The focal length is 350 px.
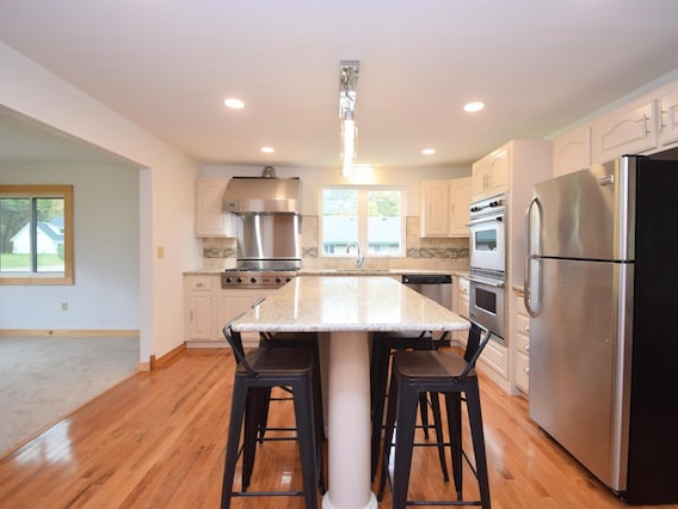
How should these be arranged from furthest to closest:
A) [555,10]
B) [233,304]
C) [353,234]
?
1. [353,234]
2. [233,304]
3. [555,10]

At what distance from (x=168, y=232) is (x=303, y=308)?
275cm

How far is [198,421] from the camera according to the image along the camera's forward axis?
94.0 inches

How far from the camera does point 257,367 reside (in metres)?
1.41

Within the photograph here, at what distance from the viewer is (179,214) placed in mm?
3918

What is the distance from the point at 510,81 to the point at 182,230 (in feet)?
11.3

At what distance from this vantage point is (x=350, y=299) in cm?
173

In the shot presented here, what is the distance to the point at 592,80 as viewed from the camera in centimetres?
212

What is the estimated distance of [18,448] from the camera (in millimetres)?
2081

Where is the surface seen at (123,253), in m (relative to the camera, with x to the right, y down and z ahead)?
(-2.75, -0.01, 4.58)

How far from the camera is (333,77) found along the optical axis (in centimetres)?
212

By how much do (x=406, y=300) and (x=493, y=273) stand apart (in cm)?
164

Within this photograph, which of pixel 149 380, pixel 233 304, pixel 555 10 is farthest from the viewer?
pixel 233 304

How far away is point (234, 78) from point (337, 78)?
0.63m

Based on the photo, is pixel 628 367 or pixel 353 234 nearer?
pixel 628 367

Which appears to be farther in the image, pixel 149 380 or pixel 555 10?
pixel 149 380

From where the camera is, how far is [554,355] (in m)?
1.99

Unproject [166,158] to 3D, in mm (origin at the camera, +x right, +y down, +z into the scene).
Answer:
(-1738, -972, 3601)

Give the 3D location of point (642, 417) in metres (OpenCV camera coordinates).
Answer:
(1.38, 0.74, 1.54)

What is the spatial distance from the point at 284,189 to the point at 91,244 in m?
2.63

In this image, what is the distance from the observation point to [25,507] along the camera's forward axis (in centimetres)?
162

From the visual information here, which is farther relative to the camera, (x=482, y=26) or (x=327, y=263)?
(x=327, y=263)

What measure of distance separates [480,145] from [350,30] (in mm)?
2333
